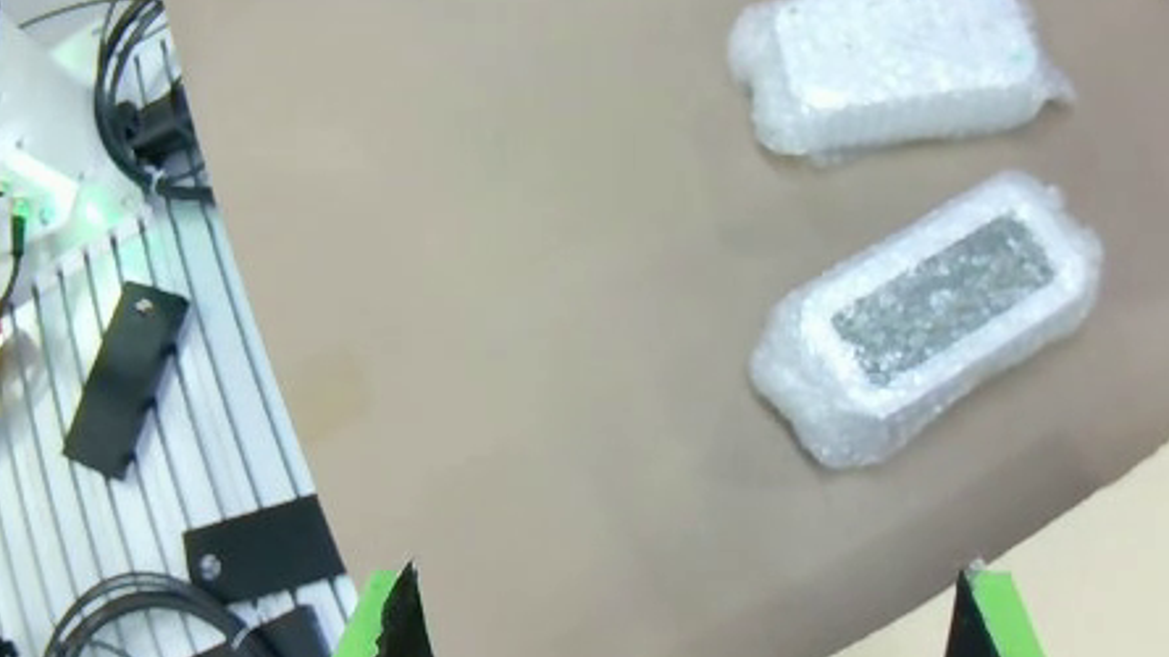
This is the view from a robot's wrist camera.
**If you measured from the camera, would the open cardboard box at pixel column 1159, row 642 or the dark speckled panel at pixel column 936, row 316 be closer? Answer in a sentence.**
Between the open cardboard box at pixel column 1159, row 642 and the dark speckled panel at pixel column 936, row 316, the one closer to the camera is the open cardboard box.

**the dark speckled panel at pixel column 936, row 316, width
(in mm) A rough figure will do. Answer in a sentence.**
A gripper closing on the dark speckled panel at pixel column 936, row 316 needs an opening of about 40 millimeters.

